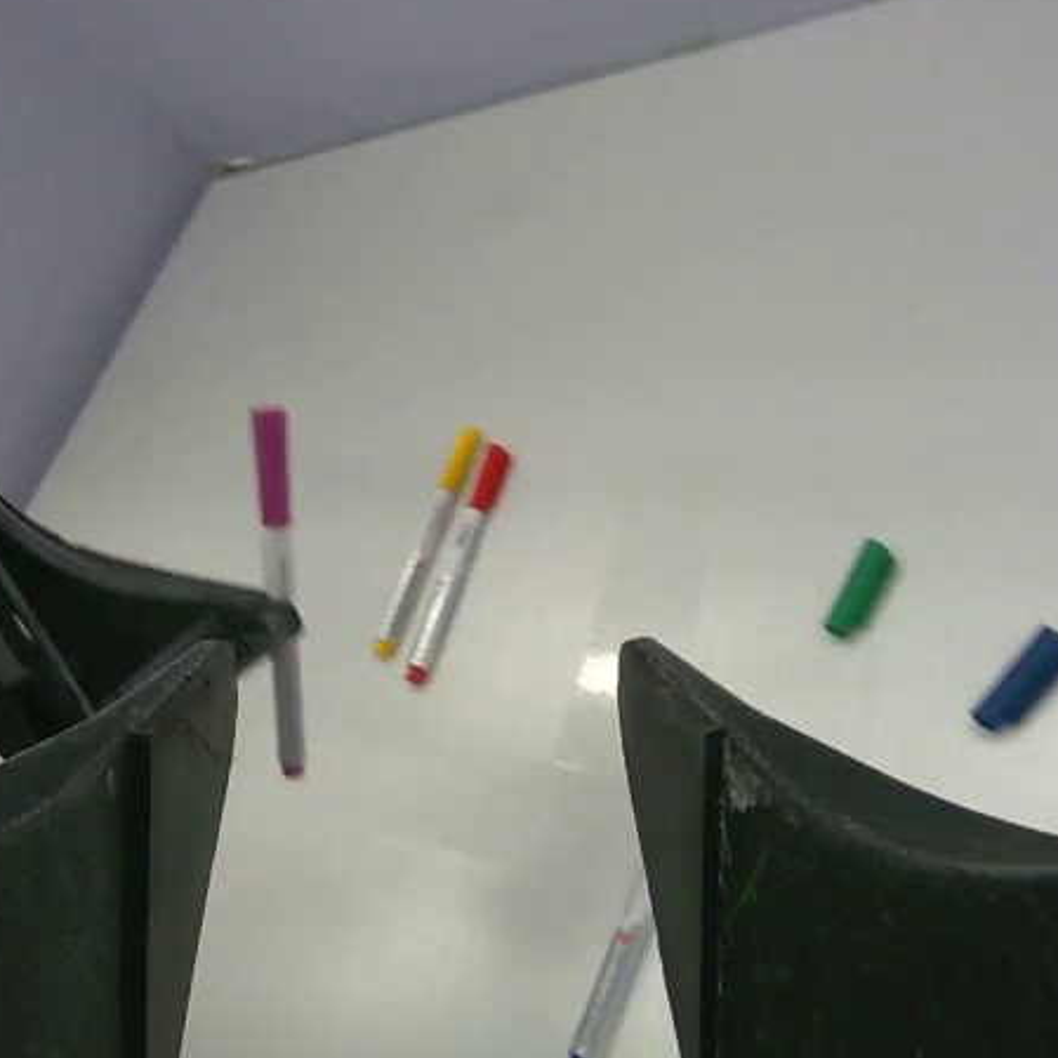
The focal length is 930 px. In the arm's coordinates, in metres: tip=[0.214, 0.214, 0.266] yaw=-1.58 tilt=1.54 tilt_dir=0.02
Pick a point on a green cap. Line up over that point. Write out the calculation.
Green cap: pixel (875, 566)
Where the gripper would land: (795, 971)
Offset right in the picture ≈ 0.068 m
Offset up in the picture ≈ 0.143 m
Picture right, in the arm's axes = (cos(yaw), sin(yaw)) = (cos(-1.58), sin(-1.58)) = (-0.009, -1.000)
Picture up, in the arm's axes = (-sin(yaw), cos(yaw)) = (1.000, -0.009)
Move = offset right × picture right + offset up × picture up = 0.068 × (-0.009, -1.000) + 0.143 × (1.000, -0.009) = (0.142, -0.069) m
Target = tip + move = (0.214, 0.214) + (0.142, -0.069) = (0.356, 0.145) m
Length of the move = √(0.142² + (-0.069)²) = 0.158 m
Lined up before moving (within 0.02 m)? 0.158 ≥ 0.02, so no
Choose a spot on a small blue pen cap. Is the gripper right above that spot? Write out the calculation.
Small blue pen cap: pixel (1042, 660)
Where the gripper would land: (795, 971)
Offset right in the picture ≈ 0.109 m
Offset up in the picture ≈ 0.088 m
Picture right, in the arm's axes = (cos(yaw), sin(yaw)) = (cos(-1.58), sin(-1.58)) = (-0.009, -1.000)
Picture up, in the arm's axes = (-sin(yaw), cos(yaw)) = (1.000, -0.009)
Move = offset right × picture right + offset up × picture up = 0.109 × (-0.009, -1.000) + 0.088 × (1.000, -0.009) = (0.087, -0.110) m
Target = tip + move = (0.214, 0.214) + (0.087, -0.110) = (0.301, 0.104) m
Length of the move = √(0.087² + (-0.110)²) = 0.140 m
Lined up (within 0.02 m)? 0.140 ≥ 0.02, so no
